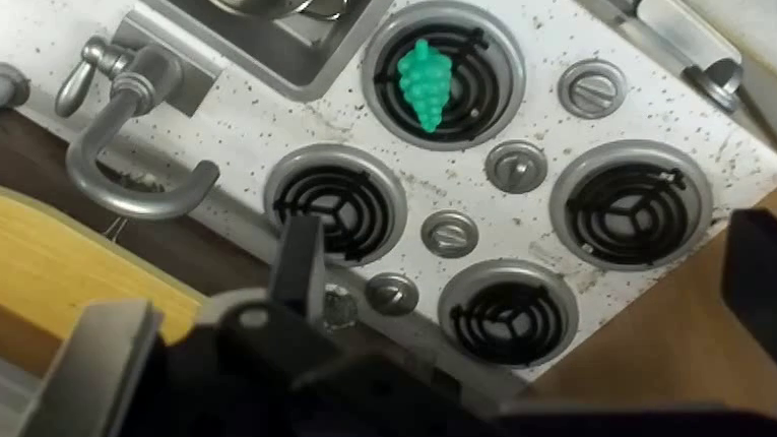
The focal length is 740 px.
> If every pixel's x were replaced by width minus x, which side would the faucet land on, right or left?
Right
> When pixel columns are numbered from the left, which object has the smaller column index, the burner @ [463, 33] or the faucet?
The faucet
